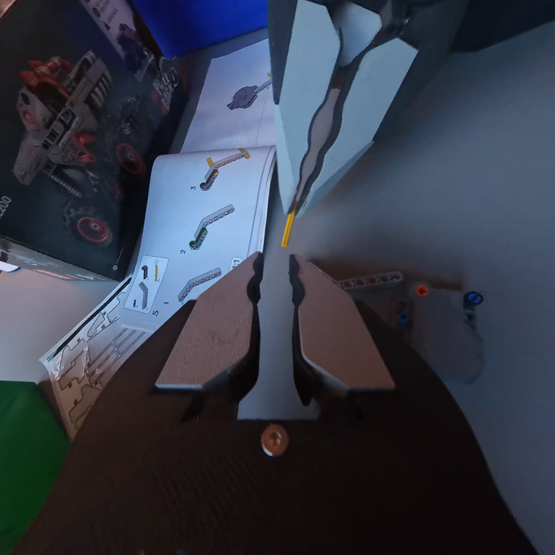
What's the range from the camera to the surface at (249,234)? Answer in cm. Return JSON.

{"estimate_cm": 20.0}

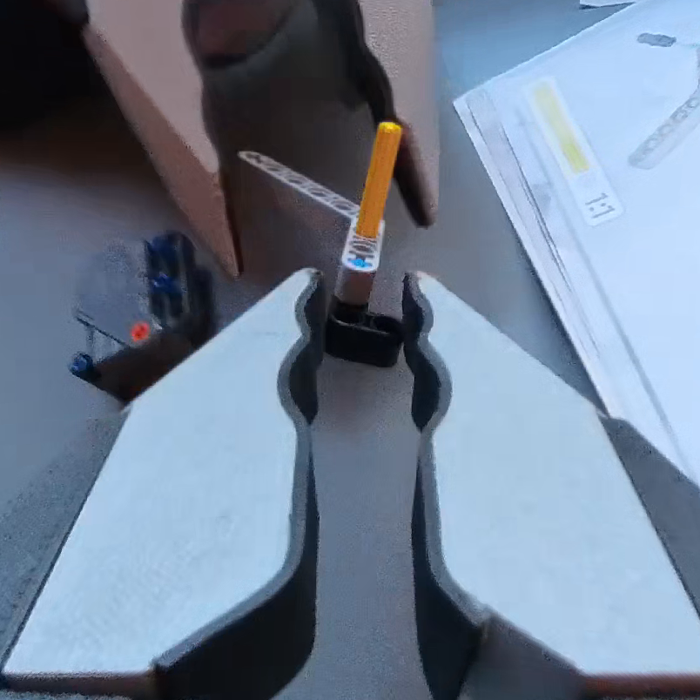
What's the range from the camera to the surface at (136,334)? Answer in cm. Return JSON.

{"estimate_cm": 21.2}

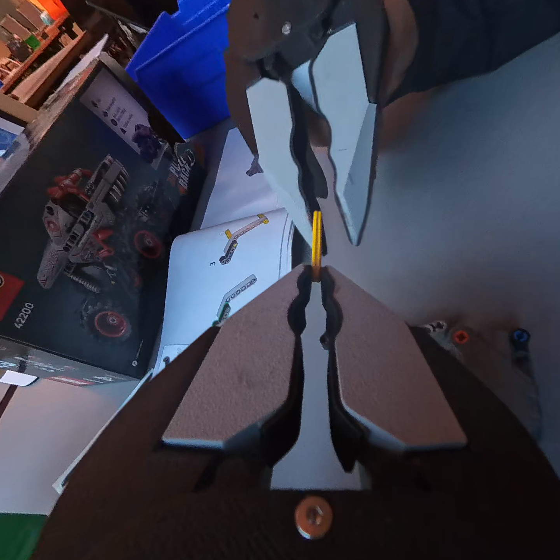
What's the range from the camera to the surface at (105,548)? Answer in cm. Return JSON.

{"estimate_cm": 4.8}

